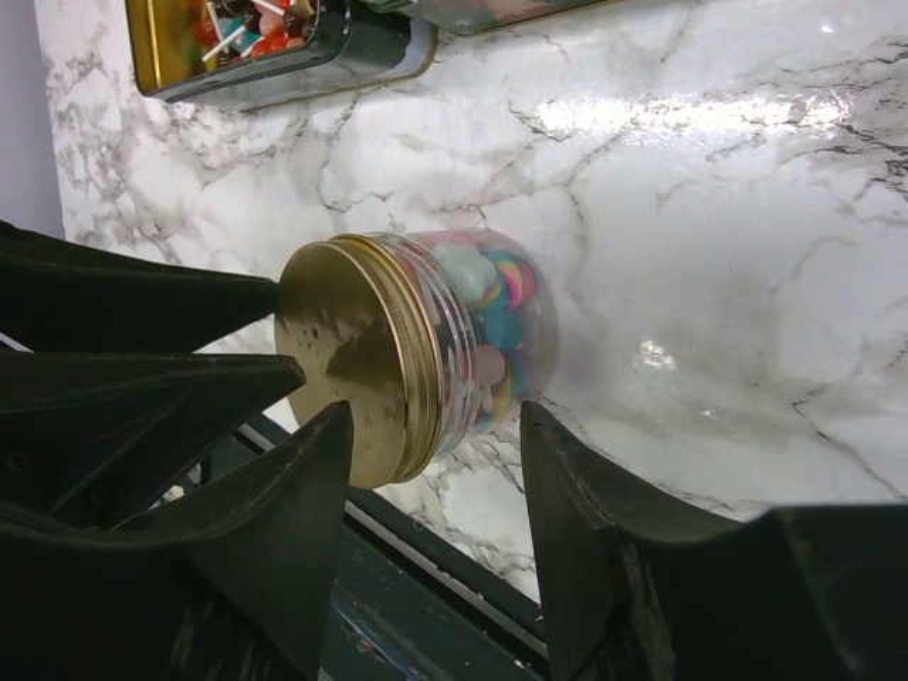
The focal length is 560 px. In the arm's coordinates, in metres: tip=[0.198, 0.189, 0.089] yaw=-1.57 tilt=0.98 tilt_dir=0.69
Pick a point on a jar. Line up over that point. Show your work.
Jar: pixel (427, 327)
Spot straight below the gripper: (583, 369)
Error right in the image ≈ -0.011 m
Error up in the image ≈ 0.023 m
Image right, in the arm's axes = (cos(yaw), sin(yaw)) = (cos(-1.57), sin(-1.57)) = (0.001, -1.000)
Image up, in the arm's axes = (-sin(yaw), cos(yaw)) = (1.000, 0.001)
Move = error right × image right + error up × image up = -0.011 × (0.001, -1.000) + 0.023 × (1.000, 0.001) = (0.023, 0.011) m
Goal = tip + move = (0.198, 0.189) + (0.023, 0.011) = (0.221, 0.200) m
Length of the move = √(0.023² + 0.011²) = 0.025 m
Lined up already (within 0.02 m)? 0.025 ≥ 0.02, so no
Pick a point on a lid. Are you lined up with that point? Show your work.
Lid: pixel (351, 319)
Spot straight below the gripper: (583, 369)
Error right in the image ≈ -0.034 m
Error up in the image ≈ 0.024 m
Image right, in the arm's axes = (cos(yaw), sin(yaw)) = (cos(-1.57), sin(-1.57)) = (0.001, -1.000)
Image up, in the arm's axes = (-sin(yaw), cos(yaw)) = (1.000, 0.001)
Move = error right × image right + error up × image up = -0.034 × (0.001, -1.000) + 0.024 × (1.000, 0.001) = (0.024, 0.034) m
Goal = tip + move = (0.198, 0.189) + (0.024, 0.034) = (0.222, 0.223) m
Length of the move = √(0.024² + 0.034²) = 0.042 m
Lined up (within 0.02 m)? 0.042 ≥ 0.02, so no
